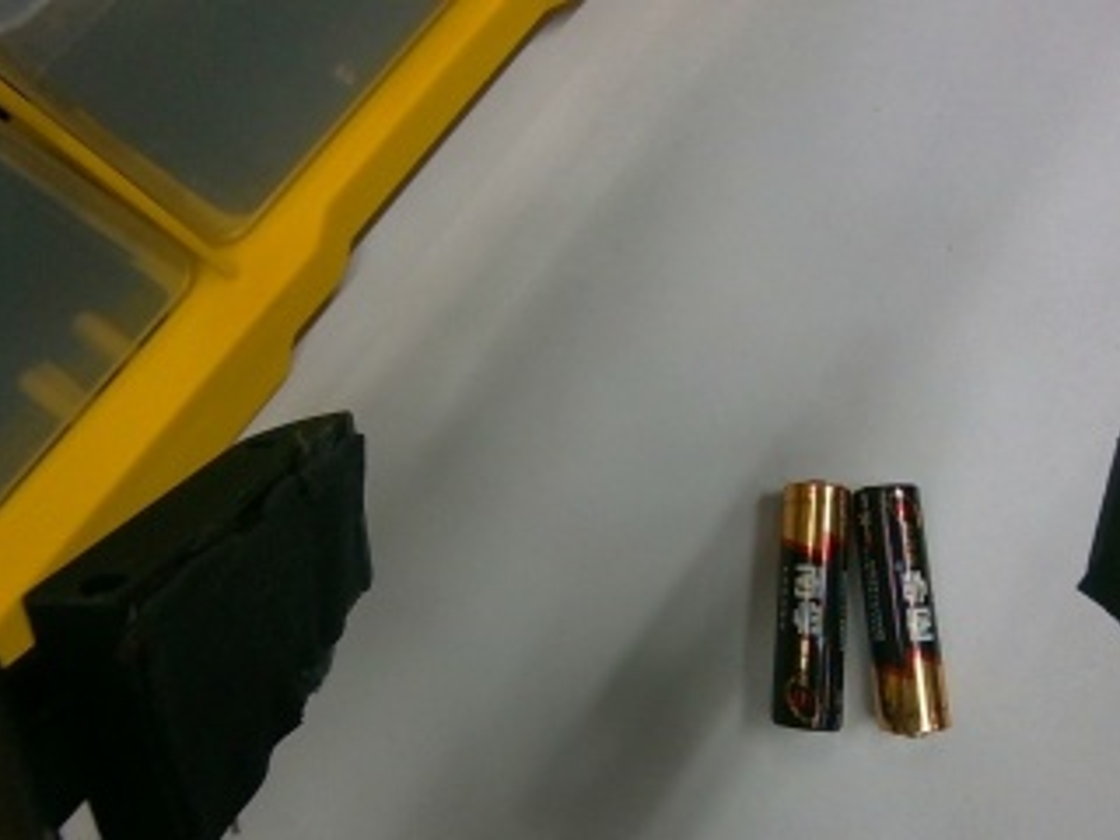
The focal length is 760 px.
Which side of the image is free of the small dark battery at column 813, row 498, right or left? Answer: left
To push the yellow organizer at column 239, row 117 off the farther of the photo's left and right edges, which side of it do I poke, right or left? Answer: left
